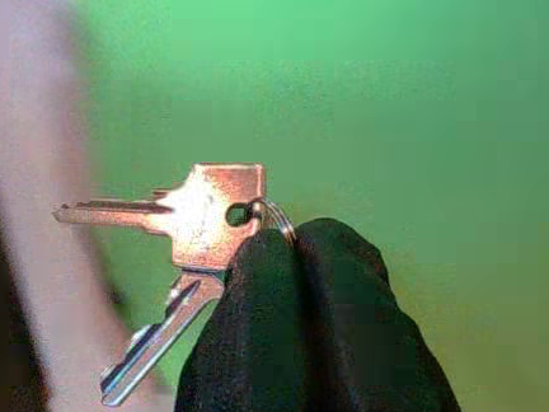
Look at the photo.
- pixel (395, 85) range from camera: 12.2 centimetres
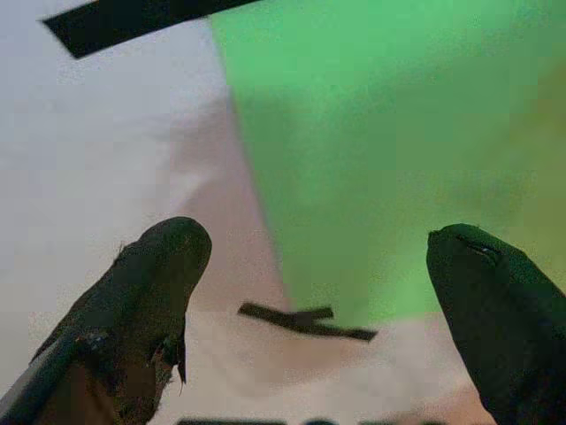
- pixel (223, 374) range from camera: 31.8 centimetres
